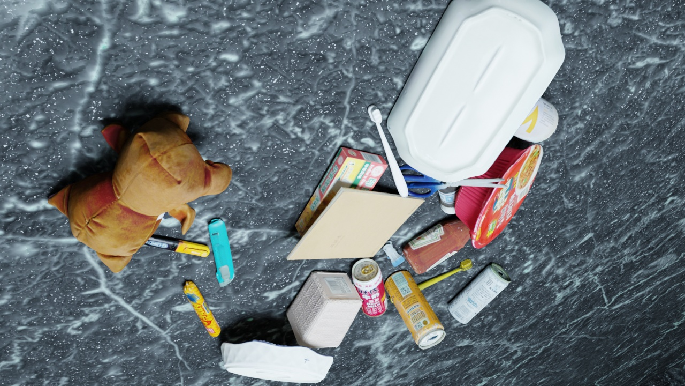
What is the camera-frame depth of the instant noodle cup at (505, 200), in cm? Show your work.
Edge pixels: (458, 218), (542, 146)
Actual span across the view ≈ 18.0 cm
Apparent span = √((542 - 458)² + (218 - 146)²) = 111 px
Focal length ≈ 490 px
Depth = focal length · actual span / apparent span = 490 · 18.0 / 111 = 79.5 cm
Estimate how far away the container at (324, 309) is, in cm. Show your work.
Edge pixels: (321, 271), (321, 348)
Actual span across the view ≈ 13.8 cm
Apparent span = 348 - 271 = 77 px
Depth = focal length · actual span / apparent span = 490 · 13.8 / 77 = 87.8 cm
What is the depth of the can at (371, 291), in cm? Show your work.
Edge pixels: (362, 258), (374, 317)
Actual span across the view ≈ 11.1 cm
Apparent span = √((374 - 362)² + (317 - 258)²) = 60 px
Depth = focal length · actual span / apparent span = 490 · 11.1 / 60 = 90.7 cm
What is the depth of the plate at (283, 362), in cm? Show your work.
Edge pixels: (221, 352), (331, 366)
Actual span across the view ≈ 20.0 cm
Apparent span = √((331 - 221)² + (366 - 352)²) = 111 px
Depth = focal length · actual span / apparent span = 490 · 20.0 / 111 = 88.3 cm
